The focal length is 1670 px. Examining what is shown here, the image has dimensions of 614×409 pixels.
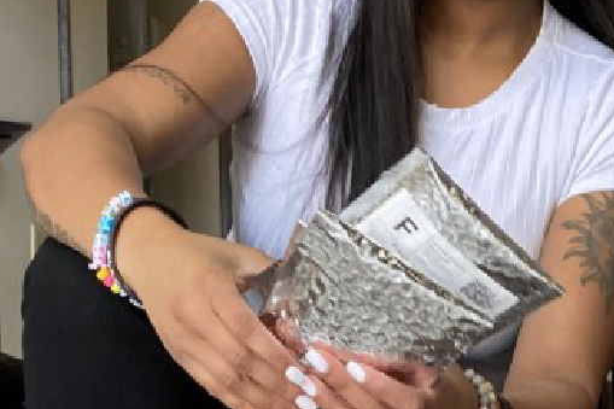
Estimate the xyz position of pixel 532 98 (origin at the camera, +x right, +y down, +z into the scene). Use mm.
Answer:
(192, -90, 1411)

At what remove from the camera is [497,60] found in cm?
146

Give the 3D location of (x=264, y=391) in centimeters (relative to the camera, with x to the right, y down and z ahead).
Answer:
(-2, 11, 101)

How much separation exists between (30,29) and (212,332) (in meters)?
2.96

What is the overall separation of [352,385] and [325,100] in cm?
50

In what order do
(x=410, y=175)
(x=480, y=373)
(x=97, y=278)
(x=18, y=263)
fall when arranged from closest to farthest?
(x=410, y=175), (x=97, y=278), (x=480, y=373), (x=18, y=263)

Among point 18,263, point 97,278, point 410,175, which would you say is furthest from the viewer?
point 18,263

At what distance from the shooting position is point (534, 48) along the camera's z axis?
4.75 ft

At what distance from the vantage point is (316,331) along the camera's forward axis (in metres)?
0.93

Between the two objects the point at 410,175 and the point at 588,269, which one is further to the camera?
the point at 588,269

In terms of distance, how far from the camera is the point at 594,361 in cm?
128

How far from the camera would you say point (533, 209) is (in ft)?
4.52

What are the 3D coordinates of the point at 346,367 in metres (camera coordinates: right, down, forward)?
(0.02, 0.09, 0.96)

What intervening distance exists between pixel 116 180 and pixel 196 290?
0.17 metres

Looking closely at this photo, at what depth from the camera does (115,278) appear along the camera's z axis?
1121 mm

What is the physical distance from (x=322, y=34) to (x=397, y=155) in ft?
0.48

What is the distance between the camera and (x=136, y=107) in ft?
4.28

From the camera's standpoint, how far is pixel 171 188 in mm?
6251

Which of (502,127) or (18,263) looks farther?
(18,263)

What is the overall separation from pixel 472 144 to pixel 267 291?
45 centimetres

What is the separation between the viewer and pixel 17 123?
1.77 metres

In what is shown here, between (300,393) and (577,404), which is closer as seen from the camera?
(300,393)

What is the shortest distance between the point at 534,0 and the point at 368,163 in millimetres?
244
